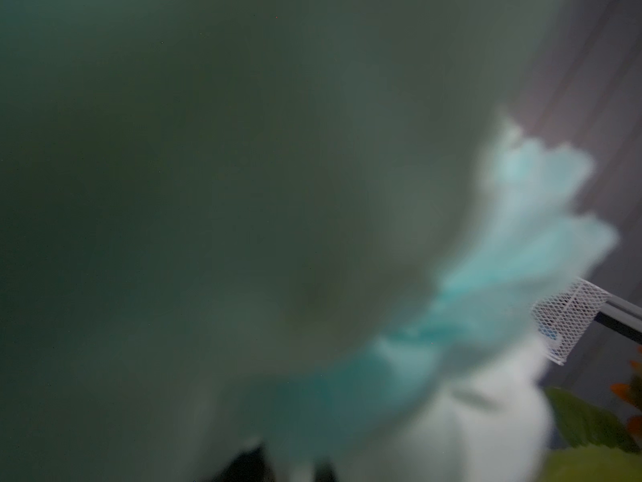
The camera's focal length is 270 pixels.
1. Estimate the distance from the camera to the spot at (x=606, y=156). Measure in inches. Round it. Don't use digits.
Eighteen inches
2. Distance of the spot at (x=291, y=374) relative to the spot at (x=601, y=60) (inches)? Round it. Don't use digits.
Twenty-six inches
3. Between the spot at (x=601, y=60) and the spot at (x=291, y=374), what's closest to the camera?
The spot at (x=291, y=374)
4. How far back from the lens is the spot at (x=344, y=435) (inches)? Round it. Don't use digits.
Three inches
